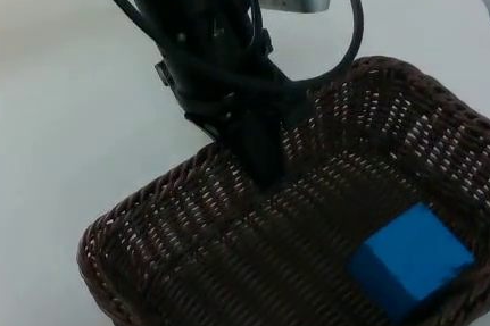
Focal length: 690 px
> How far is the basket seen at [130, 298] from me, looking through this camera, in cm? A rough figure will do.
around 45 cm
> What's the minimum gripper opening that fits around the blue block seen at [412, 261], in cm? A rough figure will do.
around 7 cm
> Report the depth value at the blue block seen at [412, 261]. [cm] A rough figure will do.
around 45 cm
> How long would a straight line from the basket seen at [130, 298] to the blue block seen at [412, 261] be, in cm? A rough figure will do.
around 18 cm
